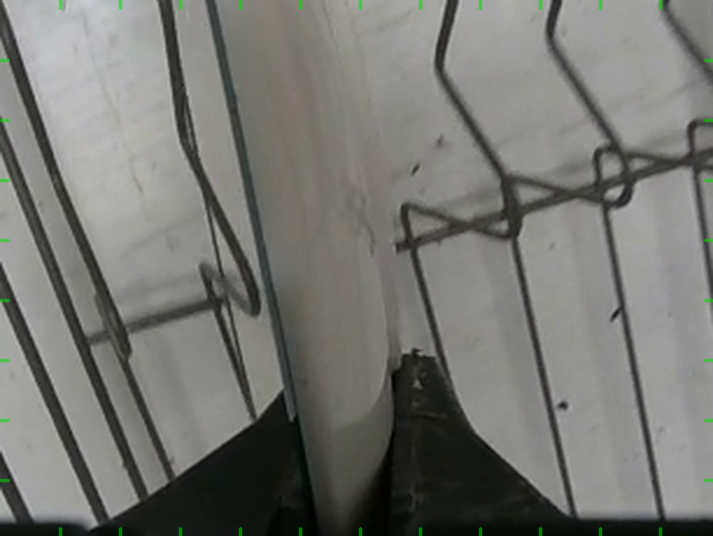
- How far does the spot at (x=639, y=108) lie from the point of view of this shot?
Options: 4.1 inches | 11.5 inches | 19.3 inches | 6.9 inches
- 11.5 inches
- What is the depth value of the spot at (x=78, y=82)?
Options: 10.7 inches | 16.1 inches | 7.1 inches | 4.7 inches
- 10.7 inches
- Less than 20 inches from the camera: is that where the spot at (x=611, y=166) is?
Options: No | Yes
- Yes
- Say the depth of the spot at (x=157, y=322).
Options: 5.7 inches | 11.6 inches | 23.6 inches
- 11.6 inches
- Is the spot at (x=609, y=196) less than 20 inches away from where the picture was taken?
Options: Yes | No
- Yes
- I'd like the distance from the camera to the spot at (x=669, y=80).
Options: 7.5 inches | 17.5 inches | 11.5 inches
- 11.5 inches
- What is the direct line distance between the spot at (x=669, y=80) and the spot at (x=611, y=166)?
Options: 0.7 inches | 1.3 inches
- 1.3 inches
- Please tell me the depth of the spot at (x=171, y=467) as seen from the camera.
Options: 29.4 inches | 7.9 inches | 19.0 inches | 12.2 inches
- 12.2 inches
